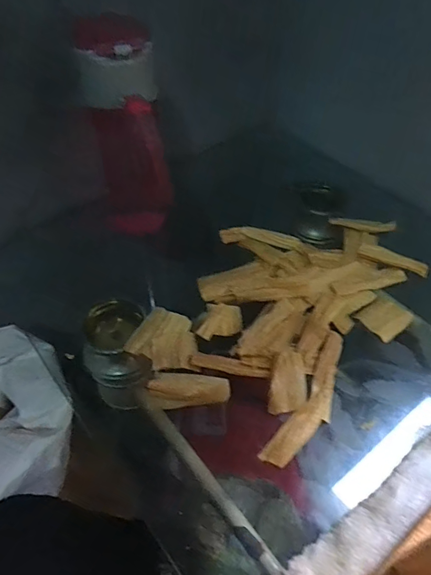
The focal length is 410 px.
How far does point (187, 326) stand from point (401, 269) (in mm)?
253

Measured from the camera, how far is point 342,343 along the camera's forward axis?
404 millimetres

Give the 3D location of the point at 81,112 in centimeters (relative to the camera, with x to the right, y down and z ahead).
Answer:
(-14.7, -19.1, 44.3)

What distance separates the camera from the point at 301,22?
0.53 m

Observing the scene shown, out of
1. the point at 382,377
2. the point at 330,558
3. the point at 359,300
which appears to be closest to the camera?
the point at 330,558

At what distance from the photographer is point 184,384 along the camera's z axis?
0.37 metres

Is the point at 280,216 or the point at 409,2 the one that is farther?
the point at 280,216

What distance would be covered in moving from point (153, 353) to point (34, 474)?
183 millimetres

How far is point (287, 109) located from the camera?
23.68 inches

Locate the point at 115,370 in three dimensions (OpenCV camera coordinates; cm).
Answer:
(-10.9, 9.0, 44.4)

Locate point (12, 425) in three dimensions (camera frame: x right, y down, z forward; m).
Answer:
(-0.232, 0.157, 0.462)

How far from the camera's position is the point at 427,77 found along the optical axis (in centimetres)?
48.4

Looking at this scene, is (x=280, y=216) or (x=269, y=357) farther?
(x=280, y=216)

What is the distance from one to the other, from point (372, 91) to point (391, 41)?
58mm

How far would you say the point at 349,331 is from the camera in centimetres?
41.1

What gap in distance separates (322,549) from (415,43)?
535 millimetres

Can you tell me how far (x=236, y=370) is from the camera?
38.3 cm

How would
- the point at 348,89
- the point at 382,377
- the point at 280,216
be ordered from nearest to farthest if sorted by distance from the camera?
1. the point at 382,377
2. the point at 348,89
3. the point at 280,216

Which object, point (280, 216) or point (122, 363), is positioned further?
point (280, 216)

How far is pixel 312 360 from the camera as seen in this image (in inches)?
15.23

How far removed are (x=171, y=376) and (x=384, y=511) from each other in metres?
0.20

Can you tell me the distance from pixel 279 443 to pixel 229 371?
0.255 ft

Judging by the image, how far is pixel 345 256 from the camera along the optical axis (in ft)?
1.56
